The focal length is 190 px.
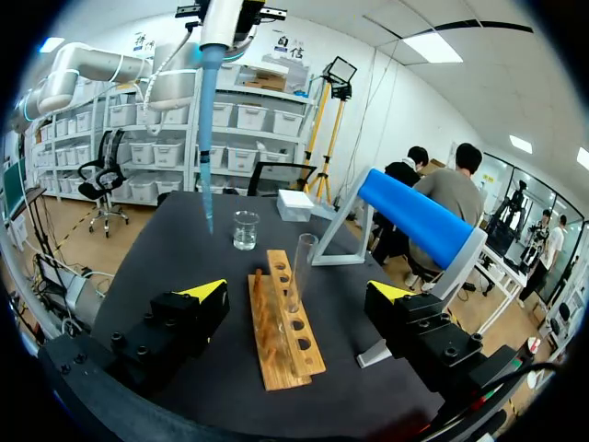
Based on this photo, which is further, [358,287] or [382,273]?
[382,273]

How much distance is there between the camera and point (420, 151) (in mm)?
1494

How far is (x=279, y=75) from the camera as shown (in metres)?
1.65

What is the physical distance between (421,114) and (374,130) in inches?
44.32

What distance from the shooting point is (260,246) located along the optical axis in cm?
51.4

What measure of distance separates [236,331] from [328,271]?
276 millimetres

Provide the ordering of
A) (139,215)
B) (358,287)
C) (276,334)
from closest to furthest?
(276,334) → (358,287) → (139,215)

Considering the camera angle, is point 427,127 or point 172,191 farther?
point 427,127

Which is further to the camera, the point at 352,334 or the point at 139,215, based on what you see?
the point at 139,215

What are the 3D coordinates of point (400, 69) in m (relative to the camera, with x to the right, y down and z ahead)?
(1.613, -2.302, 2.098)

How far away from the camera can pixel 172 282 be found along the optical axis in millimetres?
321

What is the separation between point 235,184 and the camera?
203.6cm

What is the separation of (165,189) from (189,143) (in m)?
0.58

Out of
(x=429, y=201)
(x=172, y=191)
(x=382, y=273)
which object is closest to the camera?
(x=429, y=201)

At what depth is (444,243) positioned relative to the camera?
0.21m

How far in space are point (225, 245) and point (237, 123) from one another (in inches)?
61.23

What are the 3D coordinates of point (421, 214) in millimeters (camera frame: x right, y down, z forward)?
(190, -2, 256)

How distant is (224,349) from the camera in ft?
0.78

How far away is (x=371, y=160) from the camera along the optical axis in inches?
107.09

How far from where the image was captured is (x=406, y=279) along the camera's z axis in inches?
66.51

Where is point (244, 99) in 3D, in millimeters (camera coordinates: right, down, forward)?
(-623, -1327, 1893)

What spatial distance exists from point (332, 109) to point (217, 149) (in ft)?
5.01

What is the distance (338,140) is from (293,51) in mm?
1365
